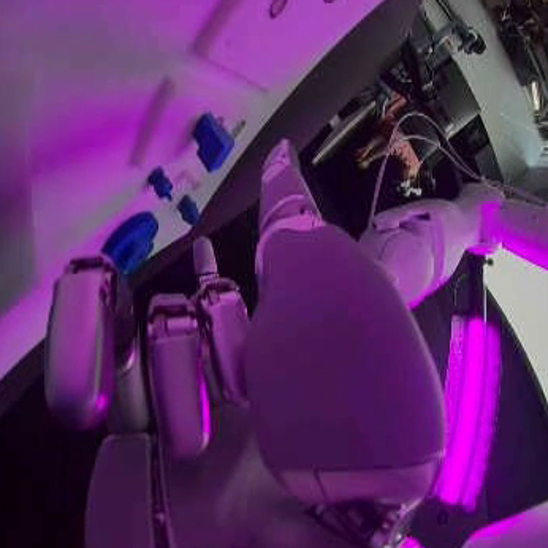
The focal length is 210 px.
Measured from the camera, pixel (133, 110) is 8.1 centimetres away.
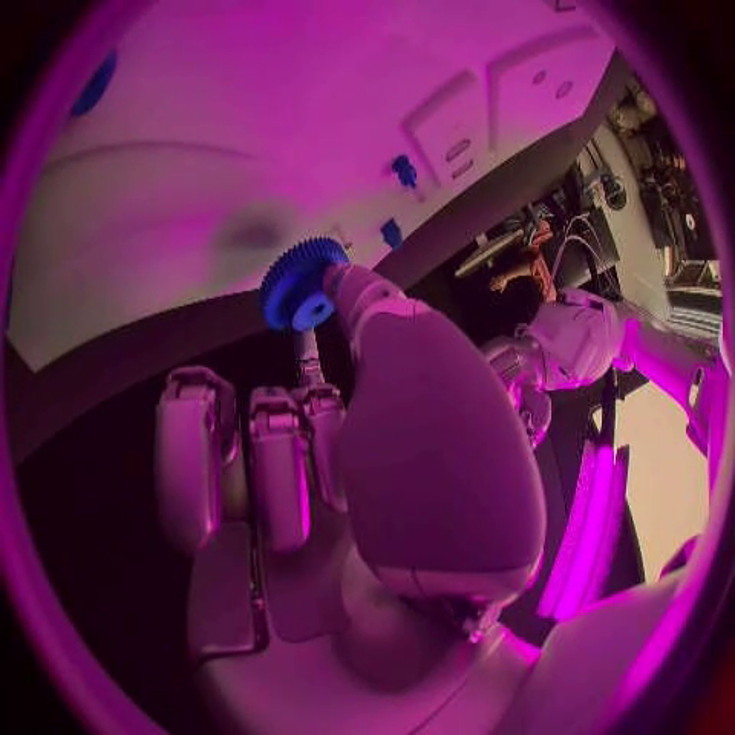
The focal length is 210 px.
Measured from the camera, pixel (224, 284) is 14.2 centimetres away.
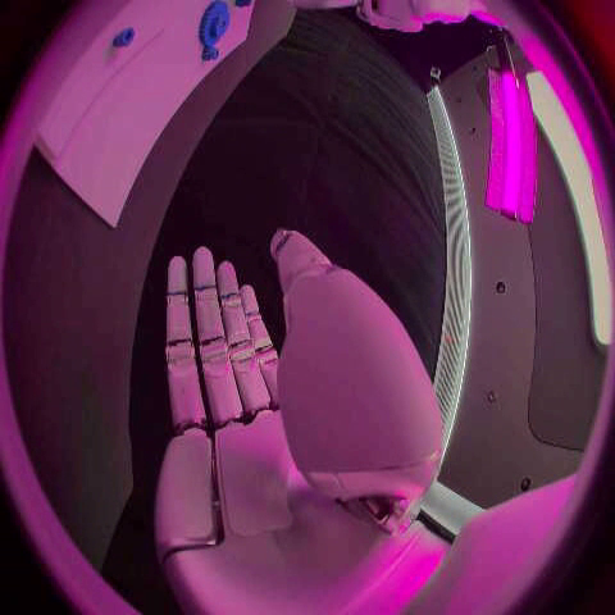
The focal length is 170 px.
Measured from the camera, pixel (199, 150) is 26.8 centimetres away.
